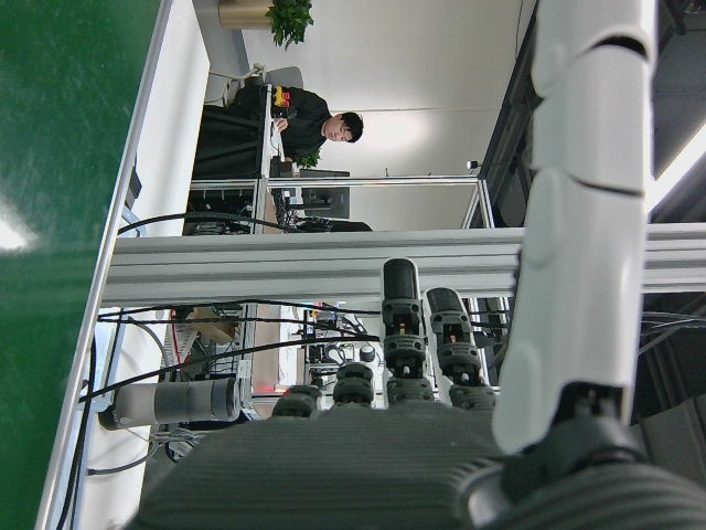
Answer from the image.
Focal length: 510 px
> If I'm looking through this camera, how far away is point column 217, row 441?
0.086 meters.
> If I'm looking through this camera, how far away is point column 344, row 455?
0.079 meters.
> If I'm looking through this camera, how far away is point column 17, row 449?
0.232 meters.
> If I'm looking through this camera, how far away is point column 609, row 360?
0.064 meters.
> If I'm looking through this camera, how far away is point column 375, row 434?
0.083 meters.
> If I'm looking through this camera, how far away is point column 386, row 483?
0.073 meters.
